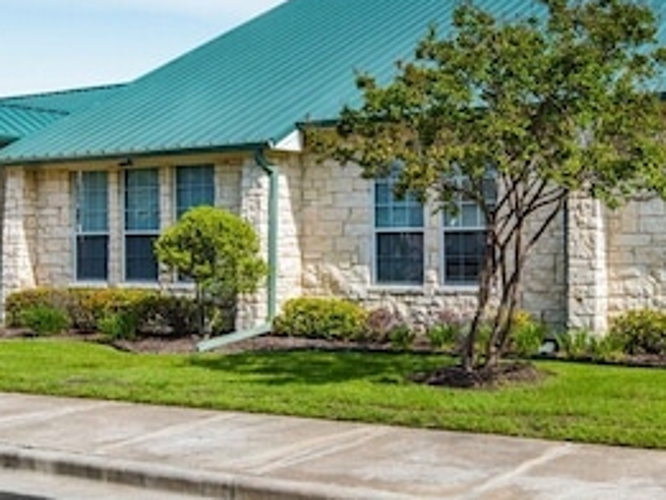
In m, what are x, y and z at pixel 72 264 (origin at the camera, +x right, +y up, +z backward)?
(-4.80, -0.25, -20.70)

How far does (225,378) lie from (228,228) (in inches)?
162

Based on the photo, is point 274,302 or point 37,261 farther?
point 37,261

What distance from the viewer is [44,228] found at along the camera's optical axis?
2116cm

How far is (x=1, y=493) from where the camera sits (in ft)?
27.7

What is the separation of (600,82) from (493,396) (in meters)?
3.37

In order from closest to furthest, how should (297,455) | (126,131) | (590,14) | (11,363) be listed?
1. (297,455)
2. (590,14)
3. (11,363)
4. (126,131)

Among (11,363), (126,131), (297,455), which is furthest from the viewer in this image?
(126,131)

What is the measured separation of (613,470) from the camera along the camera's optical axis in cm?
796

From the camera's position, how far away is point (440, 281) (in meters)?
16.7

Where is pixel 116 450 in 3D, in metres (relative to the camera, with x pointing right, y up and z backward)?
(-1.78, -1.65, -9.24)

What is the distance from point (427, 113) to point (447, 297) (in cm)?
541

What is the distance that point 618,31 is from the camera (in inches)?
443

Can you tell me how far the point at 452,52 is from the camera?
37.8 feet

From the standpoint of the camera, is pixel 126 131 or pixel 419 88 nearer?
pixel 419 88

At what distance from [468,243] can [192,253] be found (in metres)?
4.11

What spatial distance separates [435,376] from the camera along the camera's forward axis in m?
12.6

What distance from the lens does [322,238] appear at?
58.5 ft

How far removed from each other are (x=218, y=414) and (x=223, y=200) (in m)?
8.18

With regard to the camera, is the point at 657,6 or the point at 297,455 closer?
the point at 297,455

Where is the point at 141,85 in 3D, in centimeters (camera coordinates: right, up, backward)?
(-386, 333, -2250)

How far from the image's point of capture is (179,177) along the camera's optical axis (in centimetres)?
1938

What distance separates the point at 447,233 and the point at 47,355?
20.1 ft
